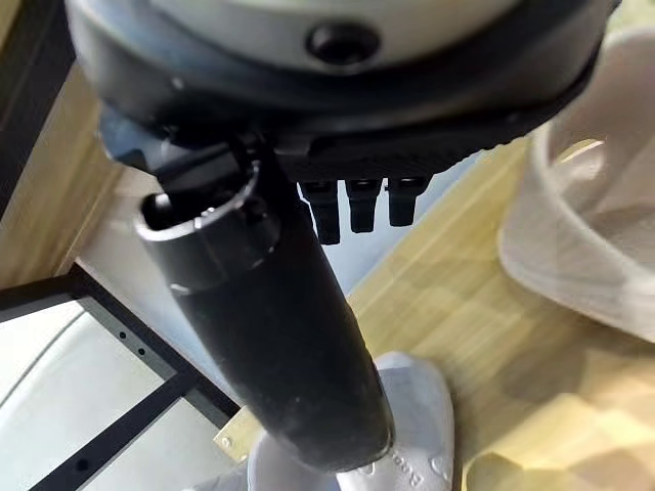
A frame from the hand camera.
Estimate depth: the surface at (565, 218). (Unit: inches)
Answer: 5 in
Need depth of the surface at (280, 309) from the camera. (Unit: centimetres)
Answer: 7 cm
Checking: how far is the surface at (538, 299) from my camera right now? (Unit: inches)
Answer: 7 in
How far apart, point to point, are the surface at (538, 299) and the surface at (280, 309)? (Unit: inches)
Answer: 7 in
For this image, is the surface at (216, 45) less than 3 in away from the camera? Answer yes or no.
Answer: Yes
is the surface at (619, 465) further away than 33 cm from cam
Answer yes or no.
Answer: No
